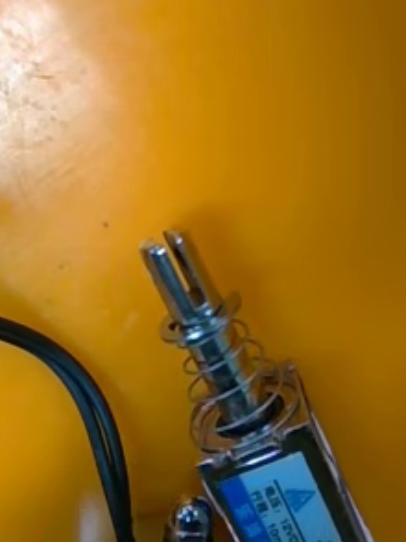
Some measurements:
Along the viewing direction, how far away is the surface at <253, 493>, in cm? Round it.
8 centimetres

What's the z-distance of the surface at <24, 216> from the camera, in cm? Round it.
9 centimetres

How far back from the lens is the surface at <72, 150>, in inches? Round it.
3 inches

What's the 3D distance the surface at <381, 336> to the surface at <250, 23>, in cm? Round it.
4 centimetres

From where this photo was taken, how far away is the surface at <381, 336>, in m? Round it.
0.09 metres

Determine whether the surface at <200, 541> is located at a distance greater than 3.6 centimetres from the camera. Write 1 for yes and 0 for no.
1

